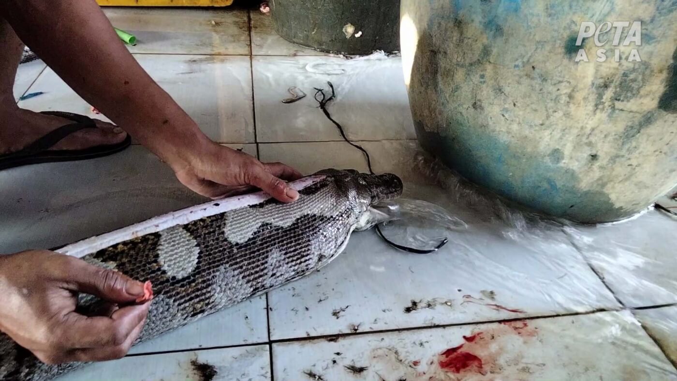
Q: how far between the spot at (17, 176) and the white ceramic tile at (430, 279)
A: ~0.501m
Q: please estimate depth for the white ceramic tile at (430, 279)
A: ~0.720m
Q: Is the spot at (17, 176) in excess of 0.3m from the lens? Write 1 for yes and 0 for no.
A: 1
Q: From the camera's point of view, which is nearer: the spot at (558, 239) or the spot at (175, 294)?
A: the spot at (175, 294)
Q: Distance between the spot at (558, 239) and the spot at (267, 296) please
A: ~0.350m
